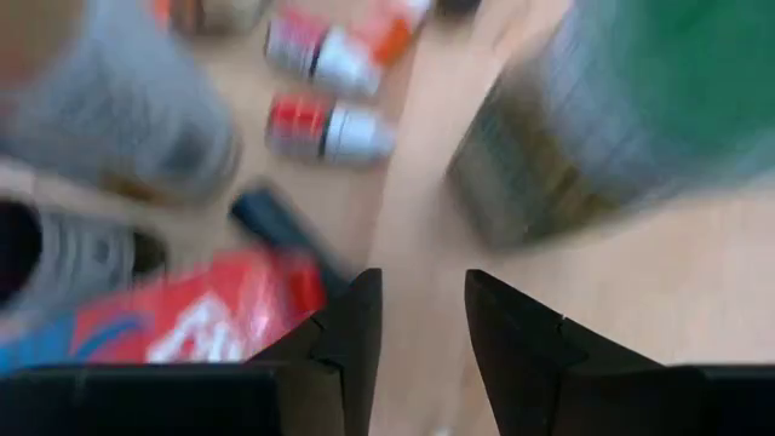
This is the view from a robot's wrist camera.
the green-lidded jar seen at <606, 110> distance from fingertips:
7 centimeters
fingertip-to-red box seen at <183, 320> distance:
7 centimeters
